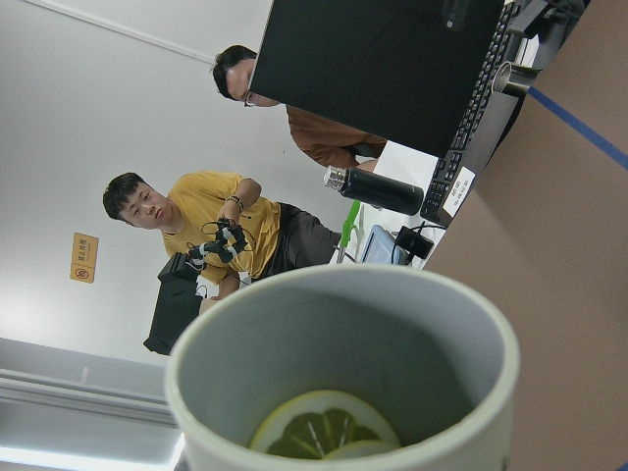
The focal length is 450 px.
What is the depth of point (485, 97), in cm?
85.1
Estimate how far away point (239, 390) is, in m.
0.14
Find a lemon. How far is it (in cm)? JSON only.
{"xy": [324, 428], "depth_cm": 14.9}
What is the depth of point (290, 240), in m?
1.94
